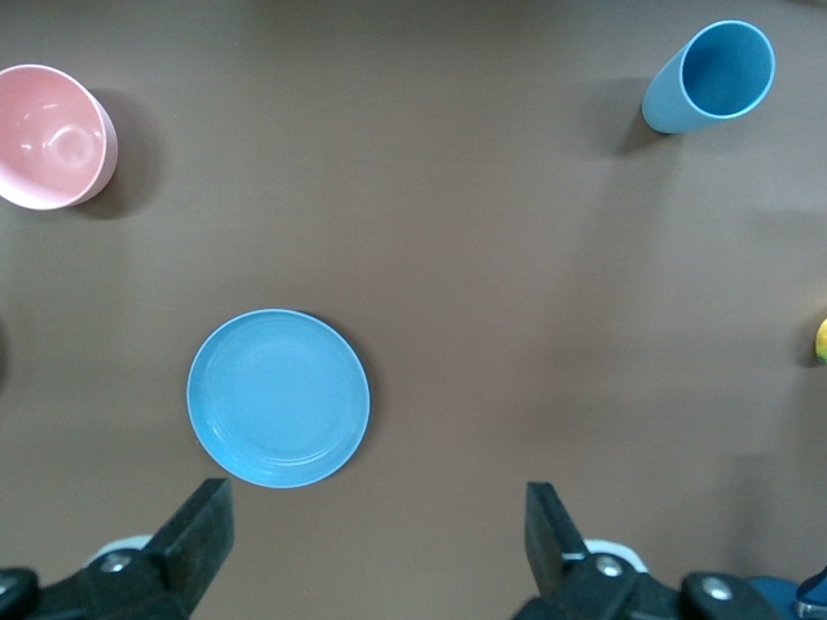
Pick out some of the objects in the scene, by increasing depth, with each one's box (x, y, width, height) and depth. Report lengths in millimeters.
1. blue cup: [642, 21, 133, 112]; 461 mm
2. pink bowl: [0, 65, 118, 146]; 523 mm
3. blue plate: [187, 310, 183, 178]; 558 mm

